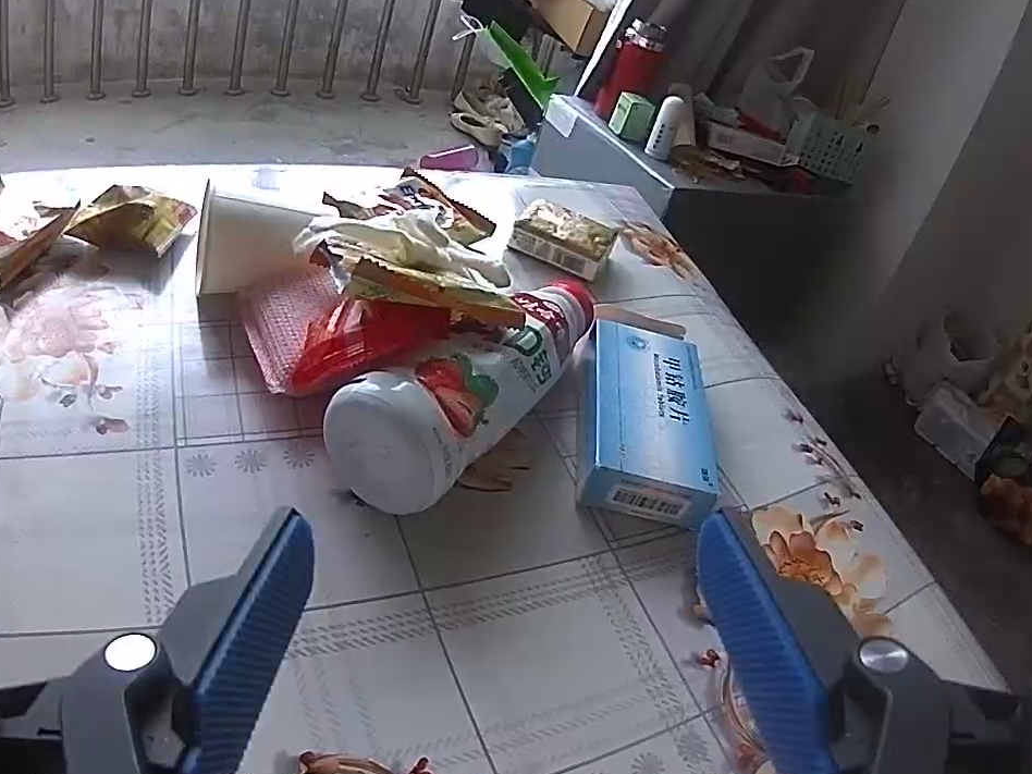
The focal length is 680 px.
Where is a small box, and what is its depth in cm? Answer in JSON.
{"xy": [564, 234], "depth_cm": 50.9}
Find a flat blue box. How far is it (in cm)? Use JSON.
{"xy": [646, 419], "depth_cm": 35.8}
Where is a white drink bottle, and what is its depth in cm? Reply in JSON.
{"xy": [439, 414], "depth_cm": 27.7}
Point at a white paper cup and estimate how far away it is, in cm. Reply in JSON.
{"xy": [237, 250], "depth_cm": 36.0}
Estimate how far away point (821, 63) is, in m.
1.234
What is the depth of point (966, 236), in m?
1.351
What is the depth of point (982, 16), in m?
0.983
